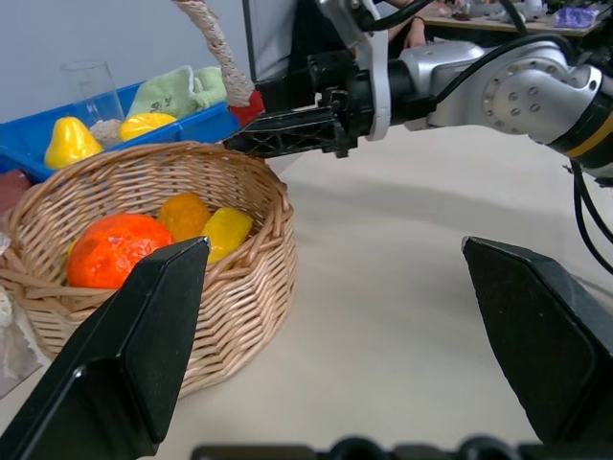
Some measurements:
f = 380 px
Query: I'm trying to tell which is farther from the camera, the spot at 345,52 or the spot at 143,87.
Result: The spot at 143,87, I'd say.
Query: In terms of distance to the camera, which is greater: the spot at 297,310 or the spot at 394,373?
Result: The spot at 297,310 sits farther back.
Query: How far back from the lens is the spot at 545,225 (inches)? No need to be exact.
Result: The camera is 16 inches from the spot at 545,225.
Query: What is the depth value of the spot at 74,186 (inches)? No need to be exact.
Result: The depth is 12 inches.
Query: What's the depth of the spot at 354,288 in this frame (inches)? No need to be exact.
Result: 13 inches, roughly.
